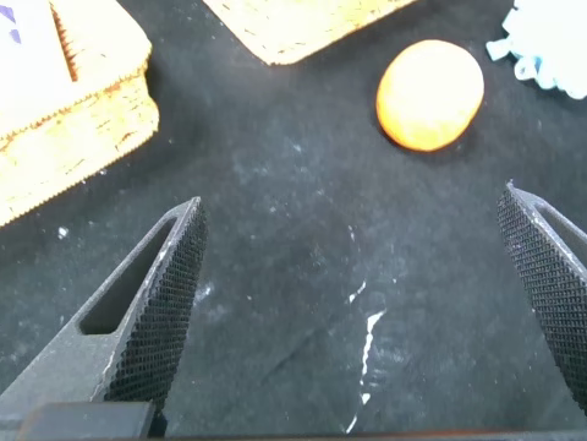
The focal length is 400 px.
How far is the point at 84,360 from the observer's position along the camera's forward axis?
0.235 feet

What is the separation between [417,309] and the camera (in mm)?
255

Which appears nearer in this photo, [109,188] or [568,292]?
[568,292]

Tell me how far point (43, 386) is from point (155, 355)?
0.070 feet

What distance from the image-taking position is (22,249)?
0.232 m

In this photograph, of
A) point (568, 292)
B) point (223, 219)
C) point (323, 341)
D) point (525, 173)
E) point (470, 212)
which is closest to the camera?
point (568, 292)

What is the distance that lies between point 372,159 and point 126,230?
7.01 inches

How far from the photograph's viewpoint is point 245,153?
0.929 feet

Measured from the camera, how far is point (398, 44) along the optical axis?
359mm

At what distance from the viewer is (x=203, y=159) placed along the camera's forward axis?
275 mm

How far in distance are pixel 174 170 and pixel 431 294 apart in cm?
19.1

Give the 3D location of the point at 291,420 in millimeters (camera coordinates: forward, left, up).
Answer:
(215, 1, -109)

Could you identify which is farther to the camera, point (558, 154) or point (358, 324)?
point (558, 154)

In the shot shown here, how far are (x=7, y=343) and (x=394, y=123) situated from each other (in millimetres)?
268

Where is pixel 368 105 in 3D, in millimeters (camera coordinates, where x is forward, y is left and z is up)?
(322, -62, 94)

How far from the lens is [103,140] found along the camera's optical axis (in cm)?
24.7

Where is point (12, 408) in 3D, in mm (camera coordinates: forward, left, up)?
(66, 45, -30)

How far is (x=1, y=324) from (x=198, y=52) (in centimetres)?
22.5

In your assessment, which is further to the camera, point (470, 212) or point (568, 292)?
point (470, 212)

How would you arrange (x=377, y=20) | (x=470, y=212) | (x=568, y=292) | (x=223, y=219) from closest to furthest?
(x=568, y=292)
(x=223, y=219)
(x=470, y=212)
(x=377, y=20)

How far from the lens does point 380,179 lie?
0.294 m

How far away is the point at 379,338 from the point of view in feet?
0.796
